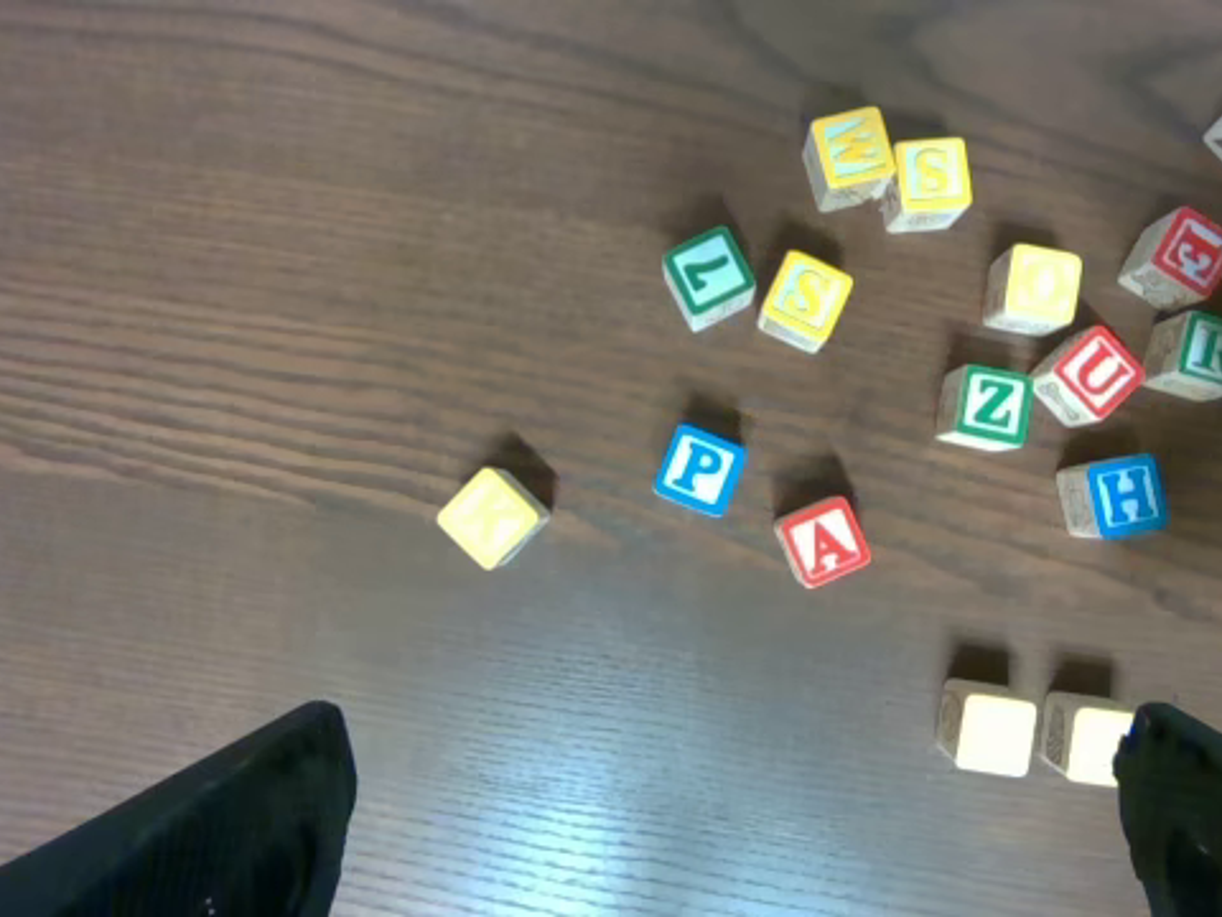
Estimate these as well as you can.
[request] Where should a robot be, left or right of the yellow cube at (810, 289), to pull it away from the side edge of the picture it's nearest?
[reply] left
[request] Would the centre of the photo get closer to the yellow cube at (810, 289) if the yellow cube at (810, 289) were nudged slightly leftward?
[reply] yes
